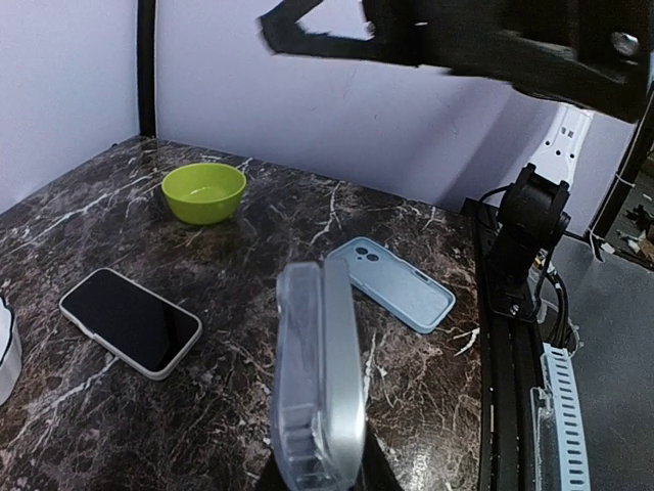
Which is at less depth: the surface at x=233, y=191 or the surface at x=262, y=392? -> the surface at x=262, y=392
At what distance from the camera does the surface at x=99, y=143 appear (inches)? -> ~24.5 inches
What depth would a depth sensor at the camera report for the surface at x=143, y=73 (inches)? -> ~25.9 inches
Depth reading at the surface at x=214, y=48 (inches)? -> ~24.0 inches
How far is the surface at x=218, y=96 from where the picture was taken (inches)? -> ~26.3 inches
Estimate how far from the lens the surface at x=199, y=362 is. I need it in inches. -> ~11.3 inches
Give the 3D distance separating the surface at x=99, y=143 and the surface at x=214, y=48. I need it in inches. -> ~12.2 inches
